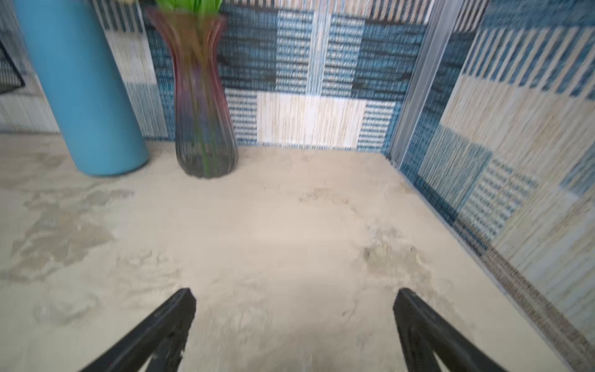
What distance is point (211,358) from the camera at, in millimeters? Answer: 165 millimeters
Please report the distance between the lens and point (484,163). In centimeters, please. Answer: 33 centimeters
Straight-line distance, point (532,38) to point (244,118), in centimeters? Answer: 48 centimeters
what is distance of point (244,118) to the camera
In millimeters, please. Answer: 498 millimeters
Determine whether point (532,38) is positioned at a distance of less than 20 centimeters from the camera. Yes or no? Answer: No
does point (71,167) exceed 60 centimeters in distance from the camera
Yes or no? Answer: No
